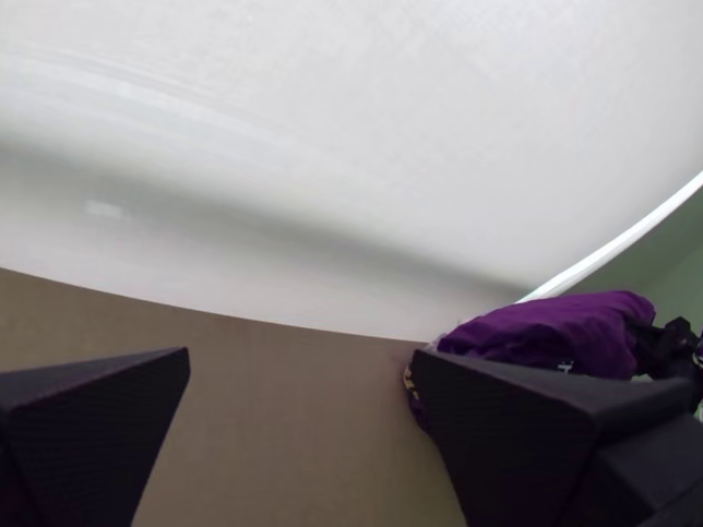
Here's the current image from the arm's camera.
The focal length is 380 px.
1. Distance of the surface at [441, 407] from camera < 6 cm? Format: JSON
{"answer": false}
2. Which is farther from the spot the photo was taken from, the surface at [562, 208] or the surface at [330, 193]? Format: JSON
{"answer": "surface at [562, 208]"}
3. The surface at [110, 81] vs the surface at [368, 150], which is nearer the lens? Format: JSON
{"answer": "surface at [110, 81]"}
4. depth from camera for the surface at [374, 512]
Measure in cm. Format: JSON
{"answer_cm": 45.6}
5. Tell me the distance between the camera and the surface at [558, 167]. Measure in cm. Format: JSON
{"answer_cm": 51.7}
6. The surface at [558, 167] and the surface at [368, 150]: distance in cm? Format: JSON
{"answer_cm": 32.8}
